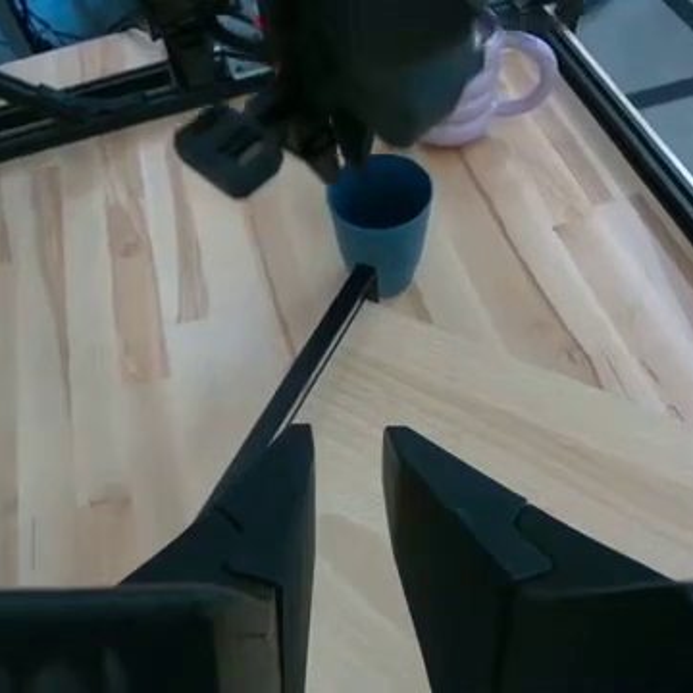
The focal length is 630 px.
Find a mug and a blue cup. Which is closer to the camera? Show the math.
Mug: pixel (484, 106), depth ≈ 58.0 cm
Blue cup: pixel (380, 193), depth ≈ 49.3 cm
Compare the depths: 49.3 < 58.0
Closer to the camera: blue cup
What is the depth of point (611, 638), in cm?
4.7
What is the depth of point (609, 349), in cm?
48.4
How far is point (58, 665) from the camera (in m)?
0.036
